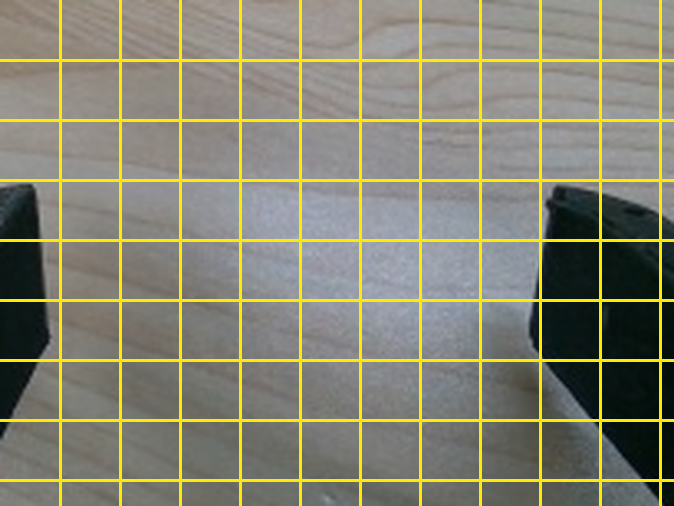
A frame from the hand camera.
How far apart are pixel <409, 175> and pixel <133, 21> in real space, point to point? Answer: 0.066 metres.
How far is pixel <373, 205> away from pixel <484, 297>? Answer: 0.024 metres.
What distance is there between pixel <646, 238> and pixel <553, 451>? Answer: 0.040 metres.
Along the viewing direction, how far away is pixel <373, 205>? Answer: 0.126 metres.
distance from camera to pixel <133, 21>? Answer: 0.142 metres.
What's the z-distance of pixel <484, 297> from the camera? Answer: 0.120 metres.
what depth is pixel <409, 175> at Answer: 0.128 metres.
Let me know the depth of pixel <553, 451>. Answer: 0.111 metres.
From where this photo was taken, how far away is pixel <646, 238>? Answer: 0.086 metres.
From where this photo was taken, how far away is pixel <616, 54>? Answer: 0.139 metres.
